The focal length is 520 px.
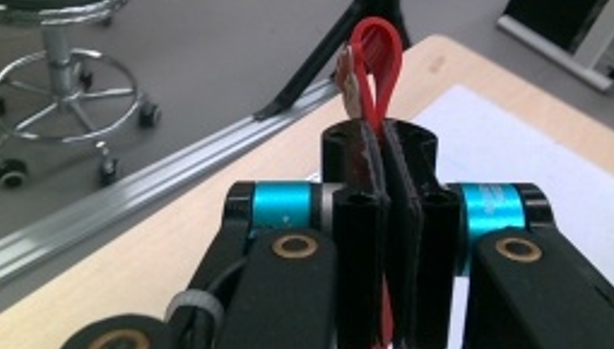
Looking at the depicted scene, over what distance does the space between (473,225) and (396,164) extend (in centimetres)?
1.8

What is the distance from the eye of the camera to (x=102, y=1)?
0.92 m

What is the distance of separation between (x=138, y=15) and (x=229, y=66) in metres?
0.37

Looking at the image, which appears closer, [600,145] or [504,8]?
[600,145]

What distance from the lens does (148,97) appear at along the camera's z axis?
4.305ft

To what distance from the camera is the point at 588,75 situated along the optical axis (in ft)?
6.18

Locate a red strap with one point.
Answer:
(372, 68)

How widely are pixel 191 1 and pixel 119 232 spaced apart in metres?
0.98

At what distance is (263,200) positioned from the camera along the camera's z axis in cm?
8.8

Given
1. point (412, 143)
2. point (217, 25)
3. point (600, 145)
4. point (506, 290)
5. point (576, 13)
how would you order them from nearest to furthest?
point (506, 290) < point (412, 143) < point (600, 145) < point (217, 25) < point (576, 13)

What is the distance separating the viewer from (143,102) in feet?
4.22

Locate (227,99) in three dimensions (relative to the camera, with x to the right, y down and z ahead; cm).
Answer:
(-22.2, -21.1, 146.6)

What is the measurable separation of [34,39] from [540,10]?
69.05 inches

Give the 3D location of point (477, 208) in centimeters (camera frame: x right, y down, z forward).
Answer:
(2.8, 0.5, 8.4)

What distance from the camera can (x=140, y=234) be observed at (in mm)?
402

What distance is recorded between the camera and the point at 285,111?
4.807ft

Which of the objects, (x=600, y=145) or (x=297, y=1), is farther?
(x=297, y=1)

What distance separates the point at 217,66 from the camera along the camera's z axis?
1564 millimetres
